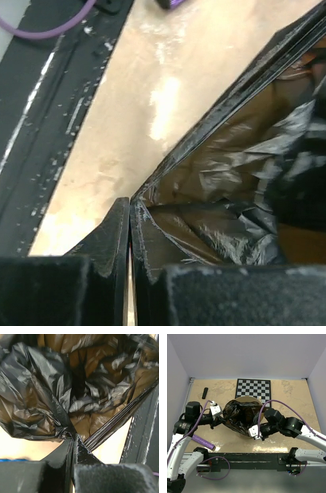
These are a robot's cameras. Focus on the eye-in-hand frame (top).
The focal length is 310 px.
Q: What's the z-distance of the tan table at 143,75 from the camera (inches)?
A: 16 in.
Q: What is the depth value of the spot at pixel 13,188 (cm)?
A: 33 cm.
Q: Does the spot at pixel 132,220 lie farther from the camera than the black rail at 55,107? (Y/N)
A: N.
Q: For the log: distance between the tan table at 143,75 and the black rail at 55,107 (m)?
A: 0.12 m.
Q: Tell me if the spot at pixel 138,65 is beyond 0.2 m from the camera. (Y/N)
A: Y.
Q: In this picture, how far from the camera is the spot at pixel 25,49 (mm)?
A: 348 mm.
